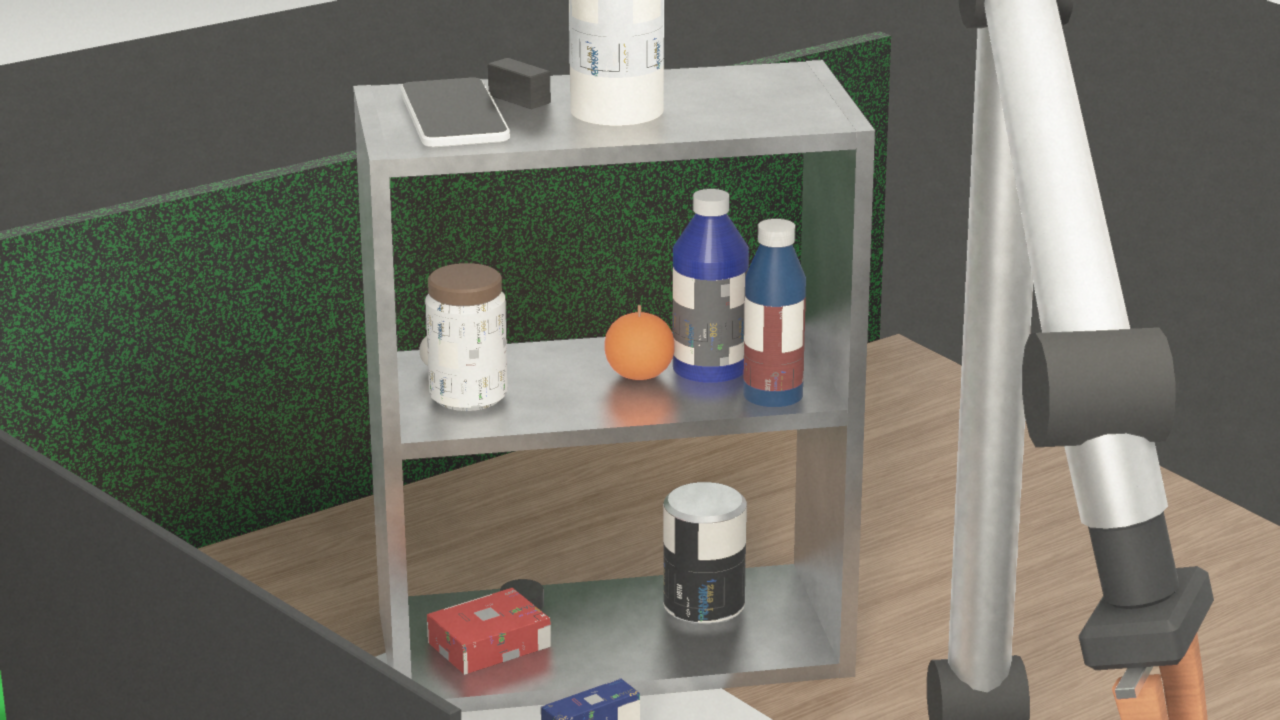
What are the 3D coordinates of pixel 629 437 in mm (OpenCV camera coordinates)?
(-9, 64, 2194)

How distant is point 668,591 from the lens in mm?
2383

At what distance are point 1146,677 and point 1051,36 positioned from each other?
1.524 ft

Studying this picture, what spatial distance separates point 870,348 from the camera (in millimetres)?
2970

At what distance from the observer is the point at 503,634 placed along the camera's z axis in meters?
2.310

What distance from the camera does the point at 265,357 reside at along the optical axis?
2572 mm

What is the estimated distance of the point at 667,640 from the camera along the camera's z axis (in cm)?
235.5

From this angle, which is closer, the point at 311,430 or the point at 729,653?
the point at 729,653

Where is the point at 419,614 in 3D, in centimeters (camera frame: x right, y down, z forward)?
(-19.9, 23.0, 239.8)

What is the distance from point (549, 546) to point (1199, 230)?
332.8cm

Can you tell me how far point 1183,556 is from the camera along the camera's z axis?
99.47 inches

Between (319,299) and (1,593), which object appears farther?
(319,299)

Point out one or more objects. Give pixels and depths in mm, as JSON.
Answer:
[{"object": "box", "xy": [488, 630], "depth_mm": 2313}, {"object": "jar", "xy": [466, 337], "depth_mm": 2183}]

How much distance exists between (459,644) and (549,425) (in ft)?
0.765

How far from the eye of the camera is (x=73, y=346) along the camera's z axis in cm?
244.5

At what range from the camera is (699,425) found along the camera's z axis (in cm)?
220.0

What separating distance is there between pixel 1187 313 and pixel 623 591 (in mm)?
2977
